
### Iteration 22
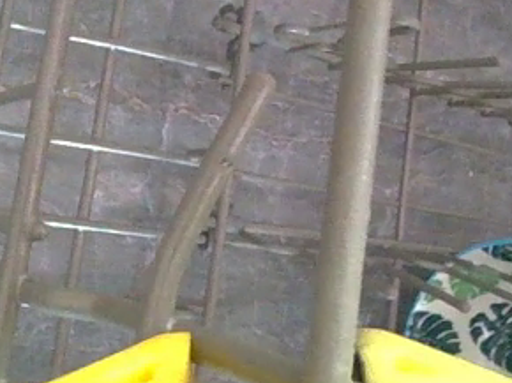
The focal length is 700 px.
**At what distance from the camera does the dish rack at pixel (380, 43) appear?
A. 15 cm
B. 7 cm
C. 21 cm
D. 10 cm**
B

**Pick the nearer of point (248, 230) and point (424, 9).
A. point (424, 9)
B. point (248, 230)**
B


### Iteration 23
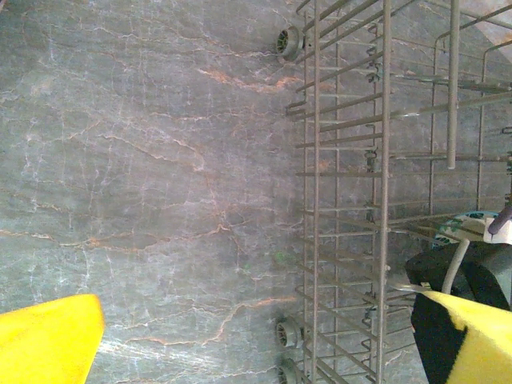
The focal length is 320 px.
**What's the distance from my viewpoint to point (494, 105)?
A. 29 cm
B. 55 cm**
B

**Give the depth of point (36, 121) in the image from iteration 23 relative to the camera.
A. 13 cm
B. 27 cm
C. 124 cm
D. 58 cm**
B


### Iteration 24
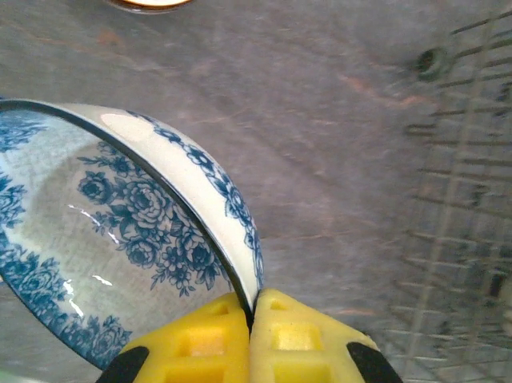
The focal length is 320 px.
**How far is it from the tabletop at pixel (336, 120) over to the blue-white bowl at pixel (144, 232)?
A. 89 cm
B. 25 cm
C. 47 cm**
B

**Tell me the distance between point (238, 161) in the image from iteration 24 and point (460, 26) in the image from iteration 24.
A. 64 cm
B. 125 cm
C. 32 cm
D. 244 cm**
C

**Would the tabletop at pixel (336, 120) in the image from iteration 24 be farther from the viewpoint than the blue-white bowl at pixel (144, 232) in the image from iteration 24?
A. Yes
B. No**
A

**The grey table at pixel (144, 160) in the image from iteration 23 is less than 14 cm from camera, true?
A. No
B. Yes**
A

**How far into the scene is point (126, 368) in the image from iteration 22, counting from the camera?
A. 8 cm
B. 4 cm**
A

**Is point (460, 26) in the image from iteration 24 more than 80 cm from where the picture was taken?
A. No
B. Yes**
A

